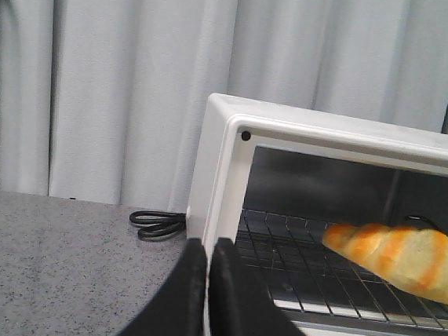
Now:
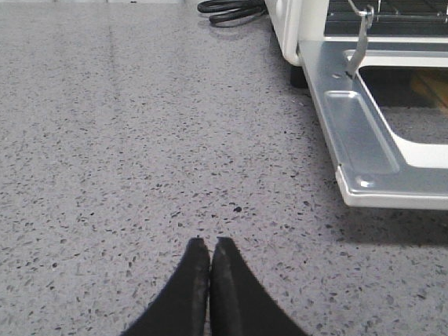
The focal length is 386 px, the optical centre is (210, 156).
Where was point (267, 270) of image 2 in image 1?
out of view
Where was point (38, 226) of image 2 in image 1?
out of view
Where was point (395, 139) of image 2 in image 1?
out of view
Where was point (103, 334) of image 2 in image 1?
out of view
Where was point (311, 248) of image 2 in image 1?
out of view
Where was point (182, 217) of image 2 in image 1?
out of view
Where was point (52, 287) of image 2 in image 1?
out of view
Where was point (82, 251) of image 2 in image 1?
out of view
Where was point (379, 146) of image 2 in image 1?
out of view
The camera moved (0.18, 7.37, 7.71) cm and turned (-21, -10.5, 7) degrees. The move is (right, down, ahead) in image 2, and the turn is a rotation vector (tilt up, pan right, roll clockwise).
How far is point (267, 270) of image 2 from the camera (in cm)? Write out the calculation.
Same point in image 1: out of view, so can't triangulate
Estimated depth ~ 16.7 cm
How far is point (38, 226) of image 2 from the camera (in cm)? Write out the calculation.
Same point in image 1: out of view, so can't triangulate
Estimated depth ~ 19.2 cm
